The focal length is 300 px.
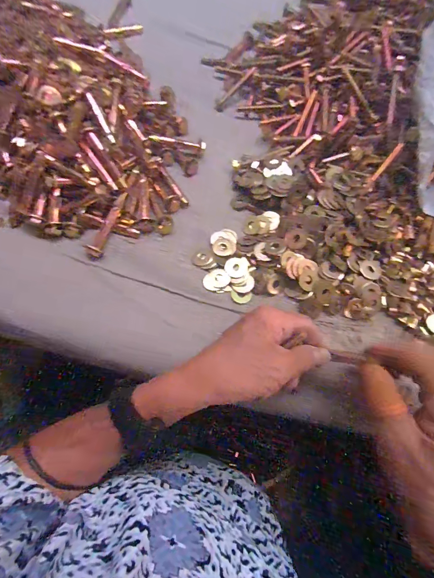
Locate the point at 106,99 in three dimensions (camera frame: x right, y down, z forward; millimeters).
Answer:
(-118, -201, 342)

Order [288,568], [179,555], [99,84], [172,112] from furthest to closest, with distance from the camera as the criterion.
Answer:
[172,112]
[99,84]
[288,568]
[179,555]

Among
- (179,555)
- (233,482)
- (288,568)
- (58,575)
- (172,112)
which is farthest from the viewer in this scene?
(172,112)

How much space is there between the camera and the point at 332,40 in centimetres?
37.6

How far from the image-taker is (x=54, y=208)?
0.312 metres

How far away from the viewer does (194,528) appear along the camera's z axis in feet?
0.714

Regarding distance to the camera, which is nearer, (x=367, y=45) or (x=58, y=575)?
(x=58, y=575)

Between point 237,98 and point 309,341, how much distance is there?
0.335 metres

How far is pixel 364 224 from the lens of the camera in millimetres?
310

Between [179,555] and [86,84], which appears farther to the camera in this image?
[86,84]

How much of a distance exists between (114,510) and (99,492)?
2.7 centimetres

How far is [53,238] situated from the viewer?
31.3cm

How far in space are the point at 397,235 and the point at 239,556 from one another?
0.337 meters

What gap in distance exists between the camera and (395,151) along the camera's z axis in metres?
0.320

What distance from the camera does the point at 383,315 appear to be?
295 millimetres

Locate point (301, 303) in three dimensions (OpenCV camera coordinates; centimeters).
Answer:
(8.2, 1.5, 29.3)

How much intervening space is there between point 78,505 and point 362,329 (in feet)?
0.953

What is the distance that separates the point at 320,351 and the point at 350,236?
132 millimetres

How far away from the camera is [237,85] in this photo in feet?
1.339

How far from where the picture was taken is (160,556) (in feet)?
0.621

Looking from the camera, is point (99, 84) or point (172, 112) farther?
point (172, 112)

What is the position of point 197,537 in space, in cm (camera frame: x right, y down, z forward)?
(-1.5, 18.8, 21.2)

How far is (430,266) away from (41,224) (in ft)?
1.299
